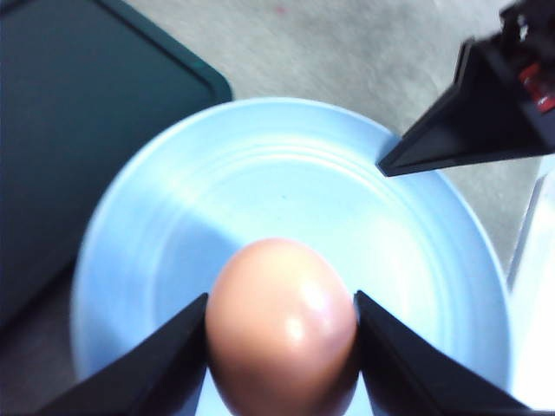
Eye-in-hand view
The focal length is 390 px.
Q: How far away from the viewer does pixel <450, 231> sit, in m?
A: About 0.214 m.
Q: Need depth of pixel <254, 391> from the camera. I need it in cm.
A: About 9.0 cm.
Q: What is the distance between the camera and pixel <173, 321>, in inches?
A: About 4.1 in.
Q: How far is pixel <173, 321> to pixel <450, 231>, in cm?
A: About 16.3 cm.
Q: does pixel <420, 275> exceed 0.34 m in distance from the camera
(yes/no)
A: No.
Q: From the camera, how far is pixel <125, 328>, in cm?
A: About 17.1 cm.
